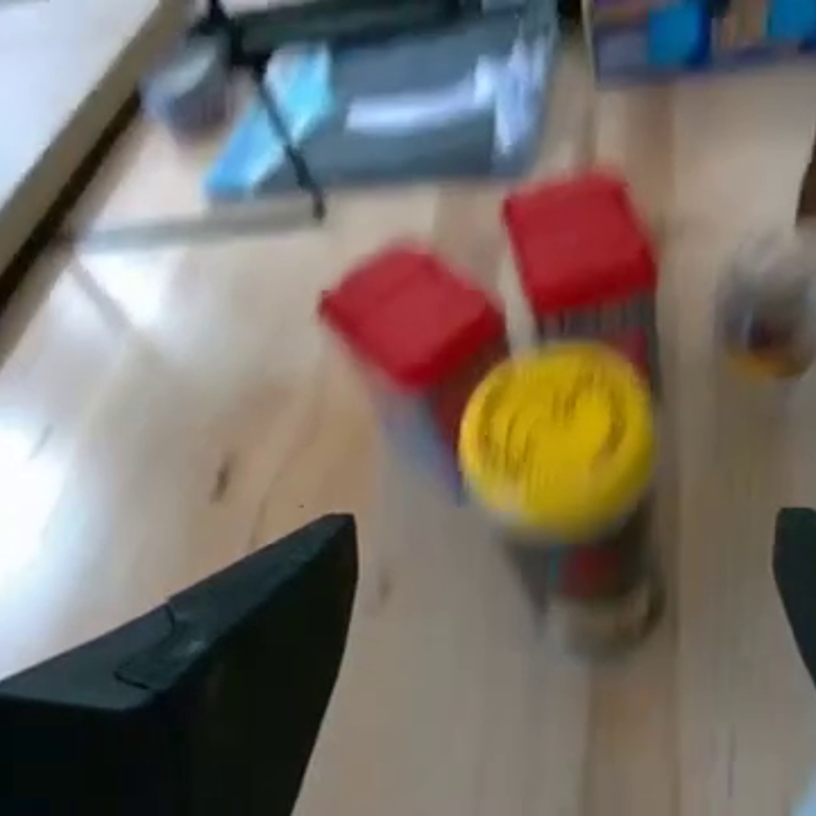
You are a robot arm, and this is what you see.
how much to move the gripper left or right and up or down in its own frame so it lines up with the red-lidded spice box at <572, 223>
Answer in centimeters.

To center the red-lidded spice box at <572, 223> on the tool axis, the gripper moves 1.9 centimeters to the right and 3.0 centimeters up.

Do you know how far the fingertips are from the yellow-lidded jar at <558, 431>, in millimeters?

Looks like 71 millimeters.

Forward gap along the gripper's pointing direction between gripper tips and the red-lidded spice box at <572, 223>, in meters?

About 0.174 meters, forward only.

